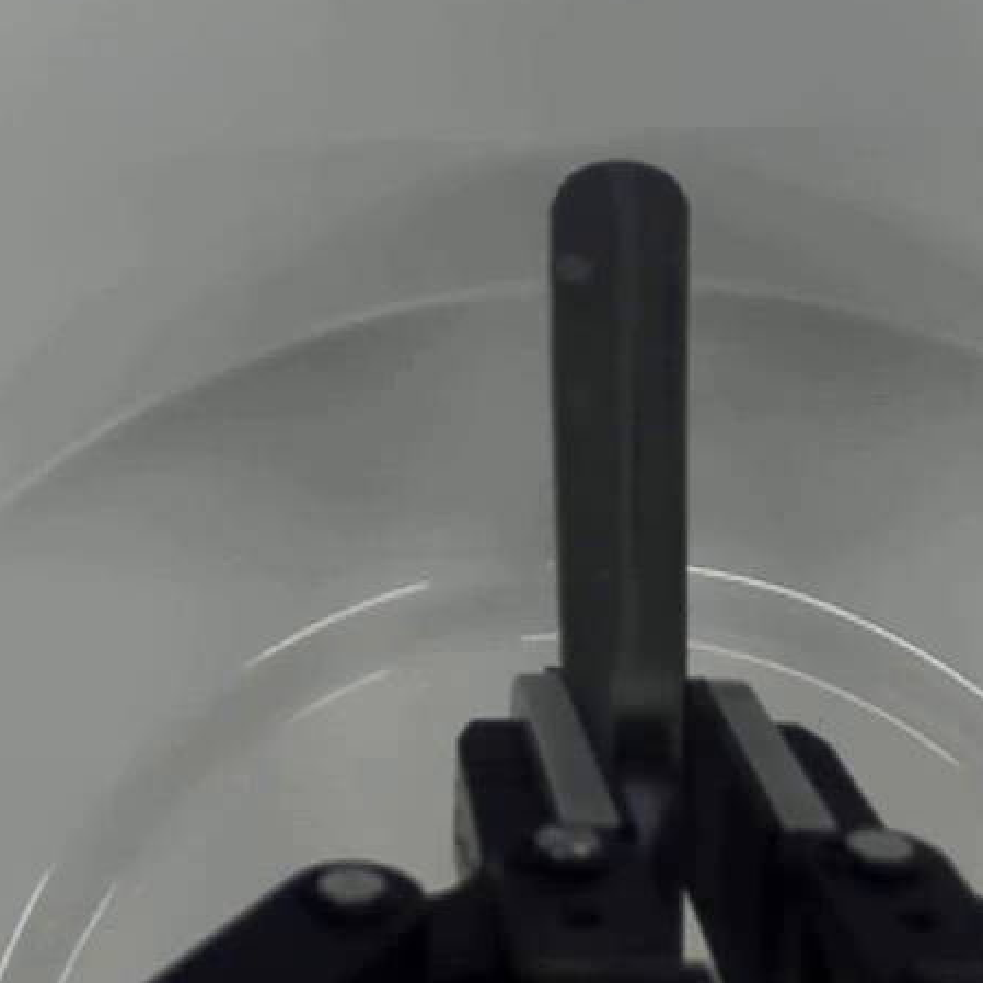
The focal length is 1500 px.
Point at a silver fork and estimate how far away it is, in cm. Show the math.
Location: (622, 445)
Edges: (618, 163), (618, 752)
Span in the image = 752 - 163 = 589 px
Actual span ~ 6.5 cm
Distance from the camera = focal length * actual span / span in the image = 1500 * 6.5 / 589 = 16.6 cm
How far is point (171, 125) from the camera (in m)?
0.232
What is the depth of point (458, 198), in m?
0.231
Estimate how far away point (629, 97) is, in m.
0.231
